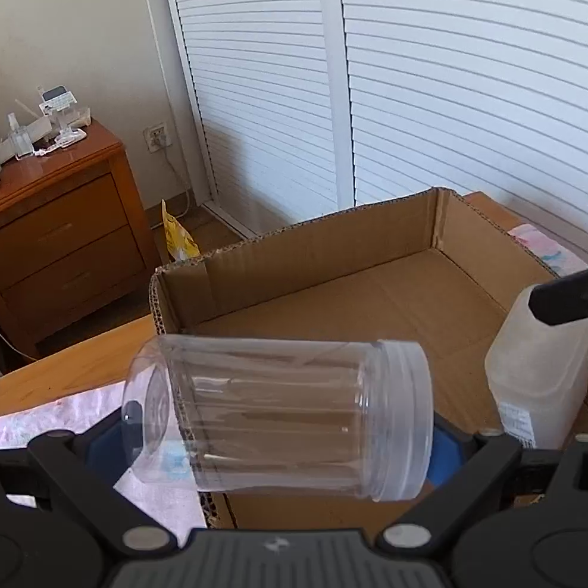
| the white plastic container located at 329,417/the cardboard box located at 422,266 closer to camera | the white plastic container |
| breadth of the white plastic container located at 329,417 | 1.7 inches |
